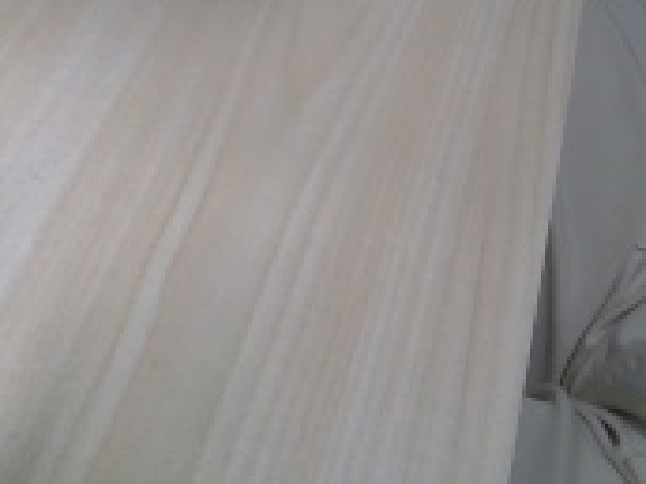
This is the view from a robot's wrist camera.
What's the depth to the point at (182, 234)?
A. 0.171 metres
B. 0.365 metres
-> A
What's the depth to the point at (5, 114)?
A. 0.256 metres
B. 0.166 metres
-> B
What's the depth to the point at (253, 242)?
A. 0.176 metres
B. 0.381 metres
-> A
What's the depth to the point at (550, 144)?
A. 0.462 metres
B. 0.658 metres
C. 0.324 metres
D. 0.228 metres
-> D
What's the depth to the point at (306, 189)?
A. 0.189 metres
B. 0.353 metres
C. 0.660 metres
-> A
